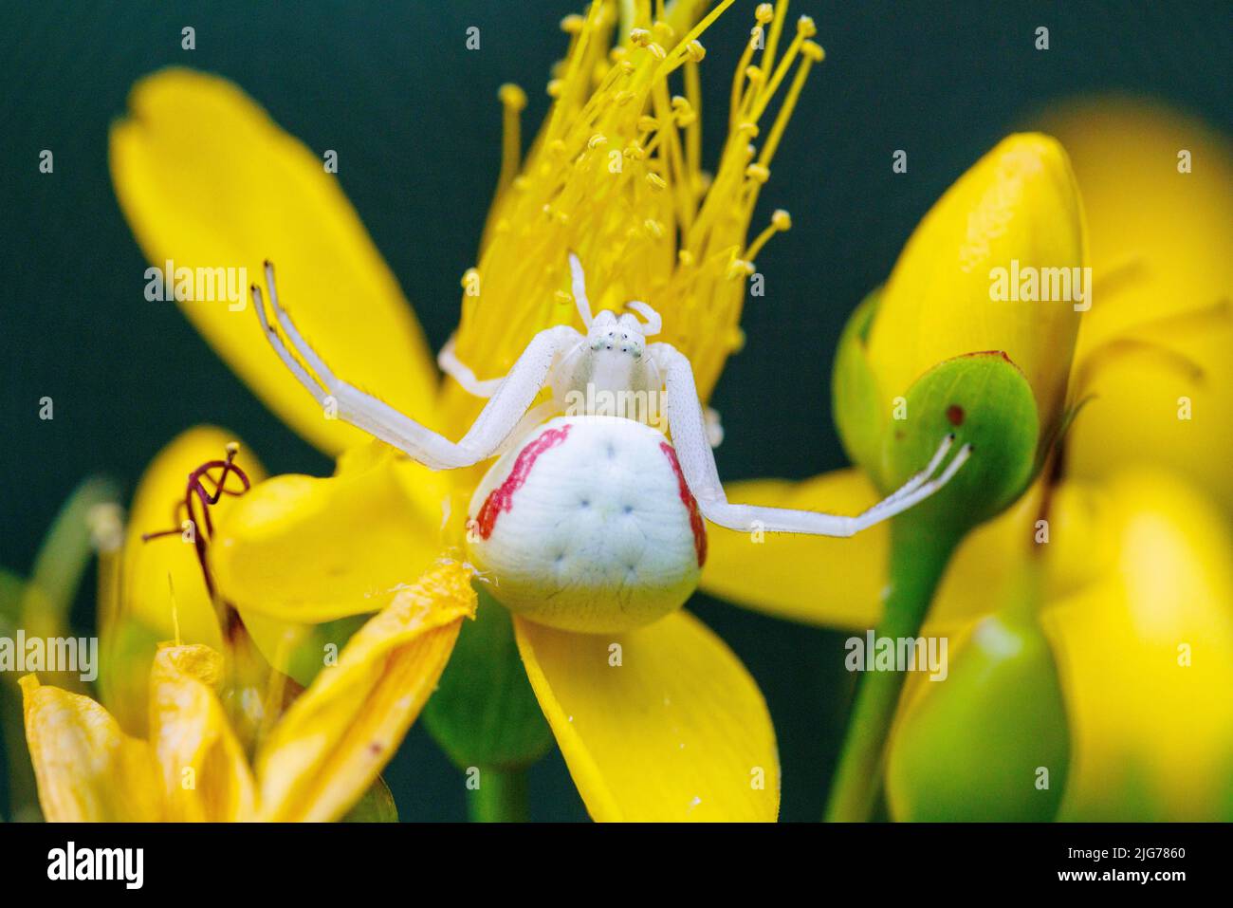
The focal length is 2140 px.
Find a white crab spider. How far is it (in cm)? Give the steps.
Pixel: (587, 472)
Edge pixels: (271, 343), (892, 516)
Apparent span = √((892 − 271)² + (516 − 343)²) = 645 px
Real span ≈ 1.8 cm
Depth = focal length × real span / apparent span = 2140 × 1.8 / 645 = 6.0 cm
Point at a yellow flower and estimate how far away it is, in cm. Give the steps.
Pixel: (229, 691)
Edge pixels: (25, 721), (447, 657)
Apparent span = √((447 − 25)² + (721 − 657)²) = 427 px
Real span ≈ 1.1 cm
Depth = focal length × real span / apparent span = 2140 × 1.1 / 427 = 5.5 cm
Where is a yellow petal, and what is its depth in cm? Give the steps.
Pixel: (255, 217)
Edge pixels: (137, 84), (422, 421)
Apparent span = √((422 − 137)² + (421 − 84)²) = 441 px
Real span ≈ 1.6 cm
Depth = focal length × real span / apparent span = 2140 × 1.6 / 441 = 7.8 cm
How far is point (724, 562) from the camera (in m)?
0.074
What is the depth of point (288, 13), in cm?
7.9
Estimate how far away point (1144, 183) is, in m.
0.083
